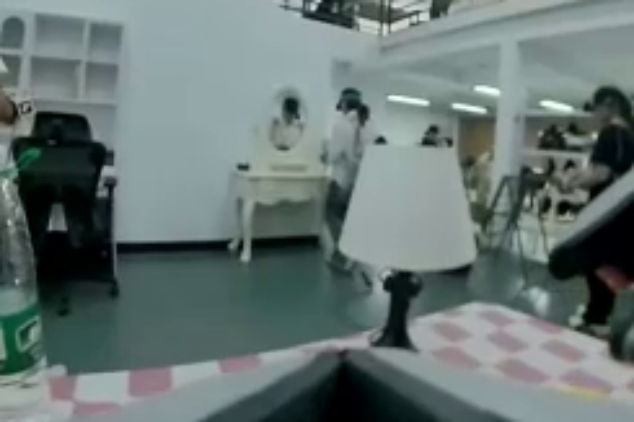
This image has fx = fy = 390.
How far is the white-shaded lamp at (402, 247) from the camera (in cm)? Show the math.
Actual span ≈ 18.9 cm
Edge pixels: (340, 247), (474, 247)
Span in the image = 474 - 340 = 134 px
Depth = focal length · actual span / span in the image = 390 · 18.9 / 134 = 55.0 cm
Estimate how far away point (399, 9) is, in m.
5.679
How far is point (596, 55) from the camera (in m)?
3.727
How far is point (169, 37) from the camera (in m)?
2.800
